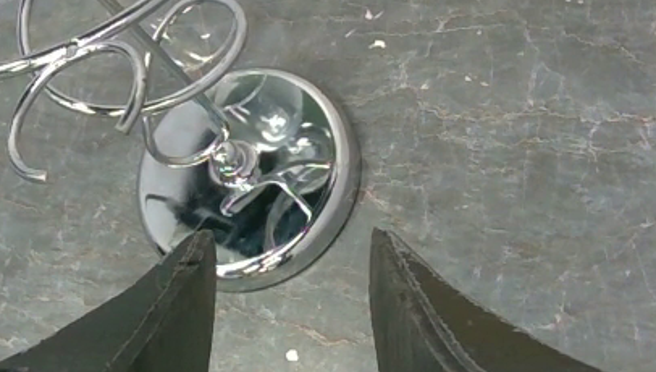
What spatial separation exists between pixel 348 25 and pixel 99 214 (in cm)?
21.2

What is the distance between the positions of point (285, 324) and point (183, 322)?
0.304 meters

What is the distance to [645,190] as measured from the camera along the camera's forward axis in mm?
371

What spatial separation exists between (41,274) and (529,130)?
0.330 metres

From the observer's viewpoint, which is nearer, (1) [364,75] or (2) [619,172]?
(2) [619,172]

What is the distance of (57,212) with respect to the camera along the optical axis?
0.483 metres

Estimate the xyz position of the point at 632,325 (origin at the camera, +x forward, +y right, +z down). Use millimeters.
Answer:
(349, 149, 68)

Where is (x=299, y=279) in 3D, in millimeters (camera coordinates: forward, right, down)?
(410, -17, 54)

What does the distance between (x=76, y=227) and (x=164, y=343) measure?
41.2cm

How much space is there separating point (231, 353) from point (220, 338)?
0.038 ft

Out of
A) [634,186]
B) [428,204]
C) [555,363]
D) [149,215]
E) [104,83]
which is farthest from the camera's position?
[104,83]

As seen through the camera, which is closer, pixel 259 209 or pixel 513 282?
pixel 513 282

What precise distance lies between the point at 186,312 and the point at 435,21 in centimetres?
37.4

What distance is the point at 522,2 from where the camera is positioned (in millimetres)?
433

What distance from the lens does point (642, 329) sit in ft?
1.141

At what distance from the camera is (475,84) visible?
0.422 metres

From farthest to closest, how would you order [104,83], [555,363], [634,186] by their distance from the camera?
[104,83]
[634,186]
[555,363]

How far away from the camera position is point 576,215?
14.85 inches

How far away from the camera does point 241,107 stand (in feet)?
1.461

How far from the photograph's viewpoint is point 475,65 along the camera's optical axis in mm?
427

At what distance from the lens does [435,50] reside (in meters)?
0.439

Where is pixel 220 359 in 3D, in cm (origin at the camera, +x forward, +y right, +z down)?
(40.7, -6.3, 10.1)
